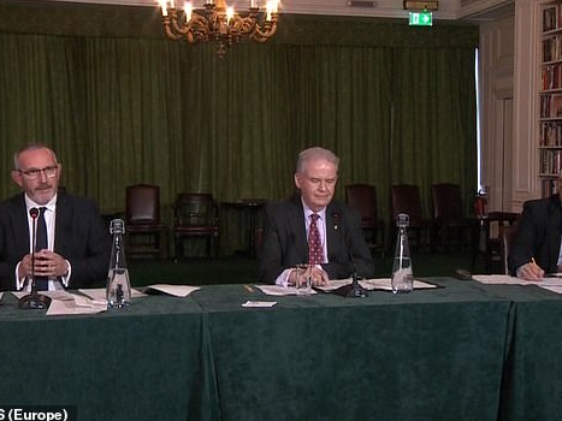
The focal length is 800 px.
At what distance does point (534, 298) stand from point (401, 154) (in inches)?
337

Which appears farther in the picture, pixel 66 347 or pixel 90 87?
pixel 90 87

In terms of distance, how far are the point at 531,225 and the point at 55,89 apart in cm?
761

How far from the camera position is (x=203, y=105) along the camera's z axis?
1108cm

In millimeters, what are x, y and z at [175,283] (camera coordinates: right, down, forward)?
(-1148, 791, 8715)

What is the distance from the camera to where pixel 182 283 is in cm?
883

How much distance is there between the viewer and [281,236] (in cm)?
421

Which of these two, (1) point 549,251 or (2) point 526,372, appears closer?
(2) point 526,372

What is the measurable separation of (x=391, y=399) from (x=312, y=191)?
1.38m

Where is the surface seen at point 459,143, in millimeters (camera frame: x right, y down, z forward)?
(2652, -995, 11789)

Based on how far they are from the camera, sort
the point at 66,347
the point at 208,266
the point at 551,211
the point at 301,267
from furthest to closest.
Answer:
the point at 208,266 > the point at 551,211 > the point at 301,267 > the point at 66,347

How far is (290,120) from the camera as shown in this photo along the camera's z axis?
448 inches

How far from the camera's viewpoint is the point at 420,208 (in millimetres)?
11268

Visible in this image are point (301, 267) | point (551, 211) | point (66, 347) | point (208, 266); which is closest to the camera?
point (66, 347)

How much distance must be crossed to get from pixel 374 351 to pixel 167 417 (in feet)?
2.67

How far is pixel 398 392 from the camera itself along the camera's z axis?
121 inches

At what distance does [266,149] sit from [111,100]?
222 centimetres

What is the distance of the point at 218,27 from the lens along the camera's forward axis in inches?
294

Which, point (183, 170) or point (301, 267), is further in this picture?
point (183, 170)

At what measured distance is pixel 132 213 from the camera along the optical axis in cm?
1031

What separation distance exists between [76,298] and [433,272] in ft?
21.8

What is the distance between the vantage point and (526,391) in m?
3.11

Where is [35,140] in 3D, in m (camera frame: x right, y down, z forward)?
(-3.20, -0.92, 10.55)
